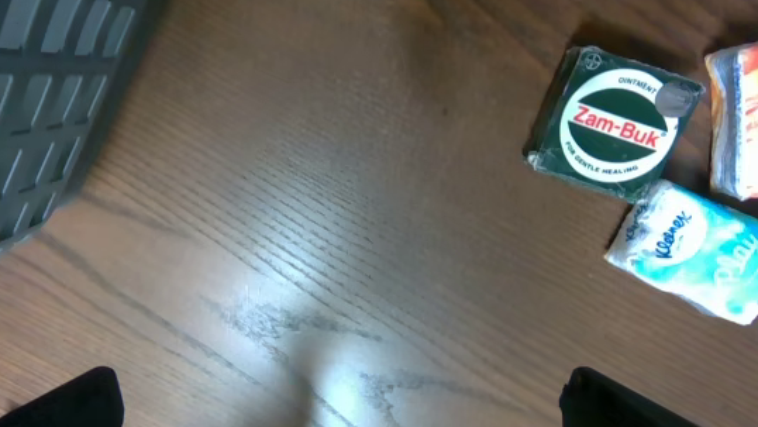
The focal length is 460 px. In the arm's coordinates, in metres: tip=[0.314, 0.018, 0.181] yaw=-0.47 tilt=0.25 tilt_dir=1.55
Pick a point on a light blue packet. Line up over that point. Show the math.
Light blue packet: at (698, 248)
Spot straight below the gripper: (369, 216)
Gap right in the image ≈ 0.170 m
Gap up in the image ≈ -0.004 m
Image right, in the arm's axes = (cos(yaw), sin(yaw)) = (cos(-0.47), sin(-0.47)) = (0.892, -0.453)
Image up, in the arm's axes = (-sin(yaw), cos(yaw)) = (0.453, 0.892)
Move = gap right × image right + gap up × image up = 0.170 × (0.892, -0.453) + (-0.004) × (0.453, 0.892) = (0.150, -0.081) m
Goal = tip + move = (0.314, 0.018) + (0.150, -0.081) = (0.464, -0.063) m
Length of the move = √(0.150² + (-0.081)²) = 0.170 m
Lined up before moving (within 0.02 m)? 0.170 ≥ 0.02, so no
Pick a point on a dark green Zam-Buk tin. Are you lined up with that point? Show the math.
Dark green Zam-Buk tin: at (620, 104)
Spot straight below the gripper: (369, 216)
Gap right in the image ≈ 0.124 m
Gap up in the image ≈ 0.067 m
Image right, in the arm's axes = (cos(yaw), sin(yaw)) = (cos(-0.47), sin(-0.47)) = (0.892, -0.453)
Image up, in the arm's axes = (-sin(yaw), cos(yaw)) = (0.453, 0.892)
Move = gap right × image right + gap up × image up = 0.124 × (0.892, -0.453) + 0.067 × (0.453, 0.892) = (0.141, 0.004) m
Goal = tip + move = (0.314, 0.018) + (0.141, 0.004) = (0.455, 0.022) m
Length of the move = √(0.141² + 0.004²) = 0.141 m
Lined up (within 0.02 m)? 0.141 ≥ 0.02, so no
